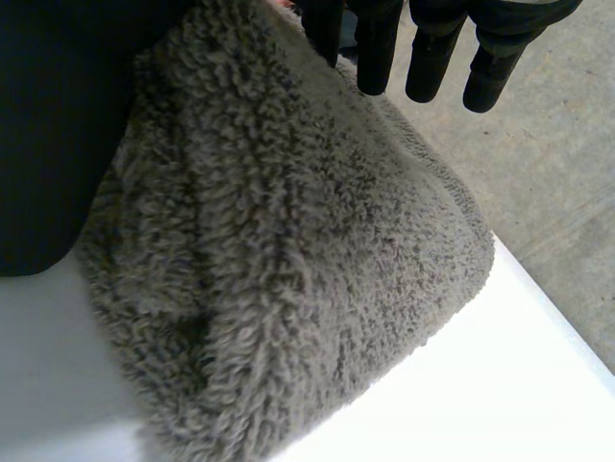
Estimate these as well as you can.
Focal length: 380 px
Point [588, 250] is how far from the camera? Approximately 21.9 inches
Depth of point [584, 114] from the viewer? Approximately 22.9 inches
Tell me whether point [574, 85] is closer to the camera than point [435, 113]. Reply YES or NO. YES
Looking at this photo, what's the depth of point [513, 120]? Approximately 25.6 inches
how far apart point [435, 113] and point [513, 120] Approximately 5.8 inches
